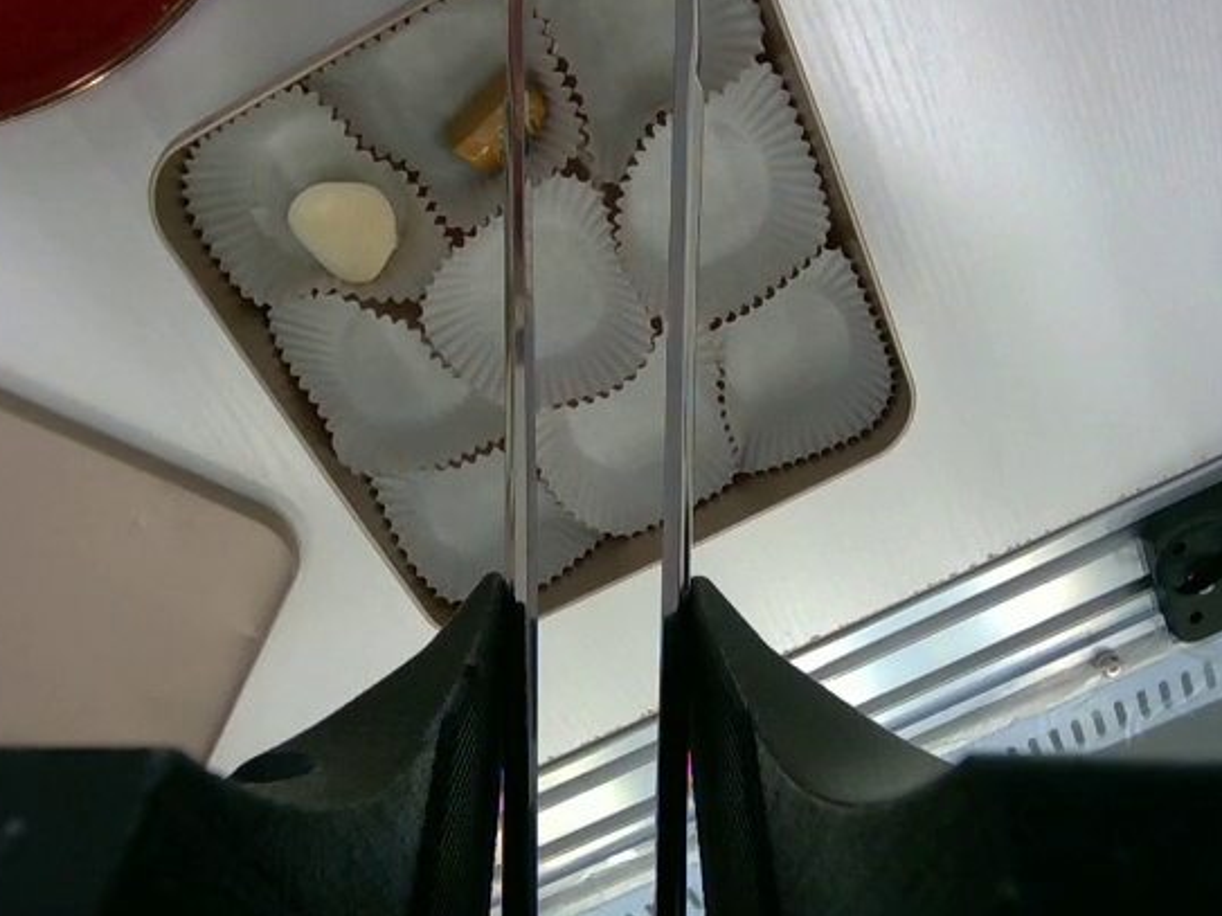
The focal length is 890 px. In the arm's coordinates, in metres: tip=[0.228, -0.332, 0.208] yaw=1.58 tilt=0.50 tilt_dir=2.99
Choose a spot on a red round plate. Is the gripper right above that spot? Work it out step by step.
Red round plate: at (7, 30)
Where the gripper would land: (556, 355)
Offset right in the image ≈ -0.165 m
Offset up in the image ≈ 0.103 m
Image right, in the arm's axes = (cos(yaw), sin(yaw)) = (cos(1.58), sin(1.58)) = (-0.009, 1.000)
Image up, in the arm's axes = (-sin(yaw), cos(yaw)) = (-1.000, -0.009)
Move = offset right × image right + offset up × image up = -0.165 × (-0.009, 1.000) + 0.103 × (-1.000, -0.009) = (-0.102, -0.166) m
New position = tip + move = (0.228, -0.332) + (-0.102, -0.166) = (0.126, -0.498) m
Length of the move = √((-0.102)² + (-0.166)²) = 0.195 m
Lined up (within 0.02 m)? 0.195 ≥ 0.02, so no
